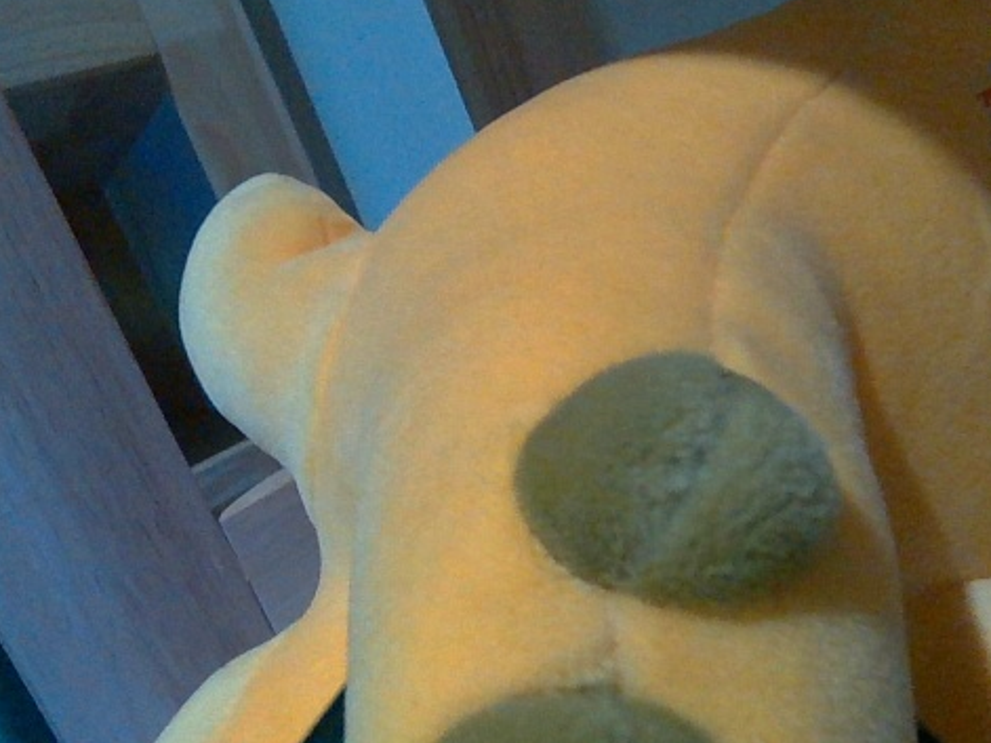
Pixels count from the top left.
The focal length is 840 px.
alignment offset from the tool axis to the plush toy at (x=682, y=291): right: 0.7 cm and up: 4.0 cm
fingertip plane to the wooden post: 13.4 cm
the wooden post side-to-side offset from the fingertips: left: 15.7 cm
